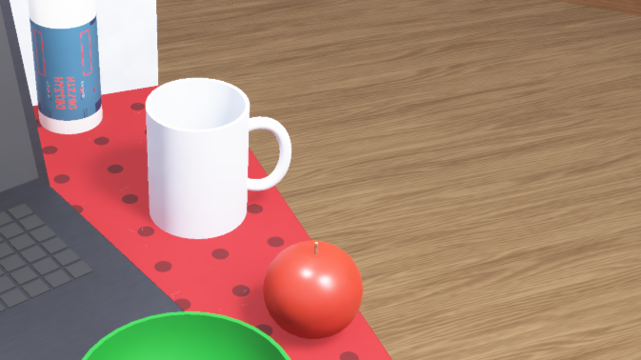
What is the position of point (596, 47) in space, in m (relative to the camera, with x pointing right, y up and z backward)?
(0.684, 0.329, -2.824)

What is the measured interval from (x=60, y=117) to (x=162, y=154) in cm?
19.2

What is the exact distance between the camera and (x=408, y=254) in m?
2.102

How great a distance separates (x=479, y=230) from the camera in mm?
2178

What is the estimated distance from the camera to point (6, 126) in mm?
941

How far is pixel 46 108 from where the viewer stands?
1.059 meters

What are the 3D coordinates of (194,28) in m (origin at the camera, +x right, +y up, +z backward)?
(-0.311, 0.376, -2.790)

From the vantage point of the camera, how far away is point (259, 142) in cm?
238.4

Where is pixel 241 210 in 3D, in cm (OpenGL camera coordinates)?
(-6.7, -2.6, -96.4)

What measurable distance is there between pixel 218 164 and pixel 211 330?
168mm

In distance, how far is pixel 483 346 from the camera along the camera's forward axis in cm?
191.2

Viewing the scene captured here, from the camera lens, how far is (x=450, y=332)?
1934mm

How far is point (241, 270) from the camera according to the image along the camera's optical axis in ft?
3.016

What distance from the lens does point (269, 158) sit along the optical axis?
7.664 ft
